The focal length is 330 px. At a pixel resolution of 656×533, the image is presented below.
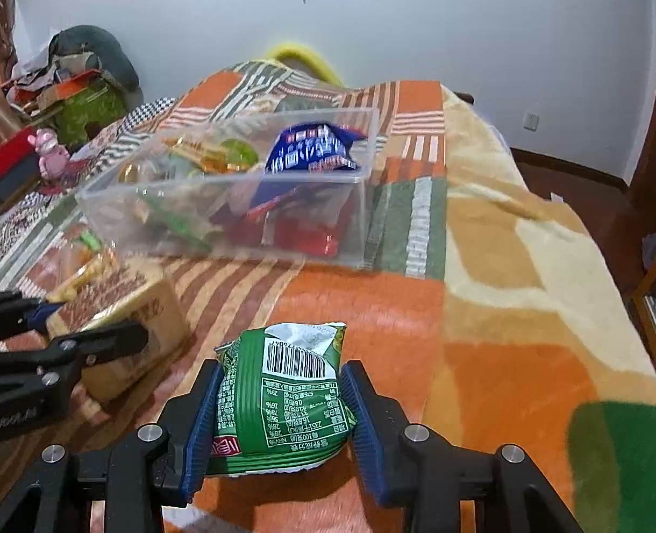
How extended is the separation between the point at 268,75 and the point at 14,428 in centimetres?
90.8

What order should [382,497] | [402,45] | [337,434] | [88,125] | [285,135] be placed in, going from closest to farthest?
[382,497] < [337,434] < [285,135] < [88,125] < [402,45]

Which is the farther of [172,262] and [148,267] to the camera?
[172,262]

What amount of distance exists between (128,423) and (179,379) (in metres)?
0.040

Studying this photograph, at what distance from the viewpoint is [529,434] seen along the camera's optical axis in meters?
0.125

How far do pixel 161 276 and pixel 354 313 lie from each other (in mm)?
113

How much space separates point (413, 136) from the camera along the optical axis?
539 millimetres

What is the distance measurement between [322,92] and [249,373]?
2.654ft

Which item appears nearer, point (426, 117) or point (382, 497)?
point (382, 497)

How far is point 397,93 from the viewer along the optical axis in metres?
0.663

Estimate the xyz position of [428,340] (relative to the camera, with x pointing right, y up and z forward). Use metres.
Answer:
(0.057, -0.041, 0.179)

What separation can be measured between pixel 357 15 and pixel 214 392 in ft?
5.378

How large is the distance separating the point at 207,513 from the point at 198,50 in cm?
182.5

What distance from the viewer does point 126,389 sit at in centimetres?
15.7

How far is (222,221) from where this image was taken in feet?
0.744

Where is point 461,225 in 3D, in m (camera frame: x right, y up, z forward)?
(0.110, 0.035, 0.257)

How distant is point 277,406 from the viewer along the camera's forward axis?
9.0cm

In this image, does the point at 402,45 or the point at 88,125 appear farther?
the point at 402,45

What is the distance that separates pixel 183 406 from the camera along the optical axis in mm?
81

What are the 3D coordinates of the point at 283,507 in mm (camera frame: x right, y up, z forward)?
(-14, -95, 105)

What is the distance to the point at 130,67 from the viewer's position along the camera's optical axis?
1.314 meters

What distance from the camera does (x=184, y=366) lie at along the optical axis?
17.5cm

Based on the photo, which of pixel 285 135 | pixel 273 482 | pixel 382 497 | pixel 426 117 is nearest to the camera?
pixel 382 497
